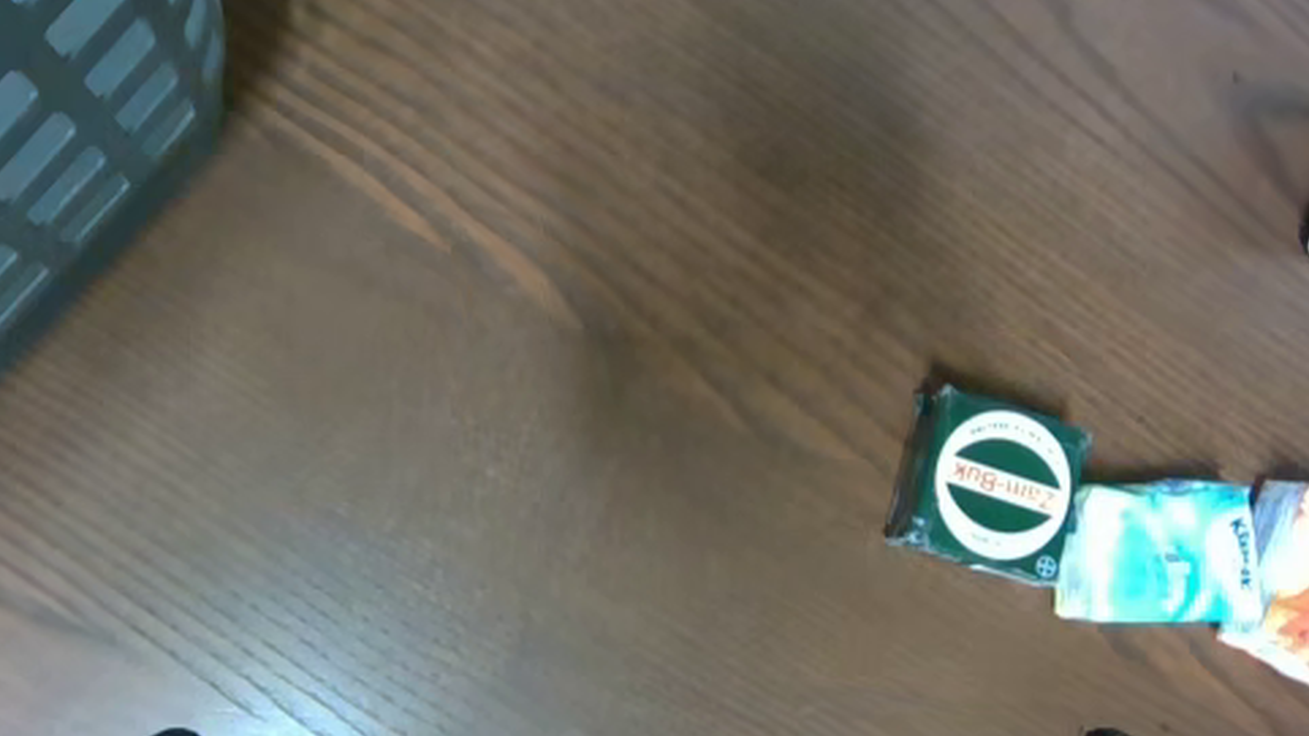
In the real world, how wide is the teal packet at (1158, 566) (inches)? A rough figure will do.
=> 2 inches.
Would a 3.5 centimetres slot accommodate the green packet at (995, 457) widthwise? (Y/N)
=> N.
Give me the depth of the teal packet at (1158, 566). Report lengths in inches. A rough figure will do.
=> 13 inches.
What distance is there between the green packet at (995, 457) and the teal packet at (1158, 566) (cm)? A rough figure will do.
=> 8 centimetres.
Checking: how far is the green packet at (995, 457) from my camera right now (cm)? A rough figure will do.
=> 33 centimetres.
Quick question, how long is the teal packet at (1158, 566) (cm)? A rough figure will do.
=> 8 centimetres.
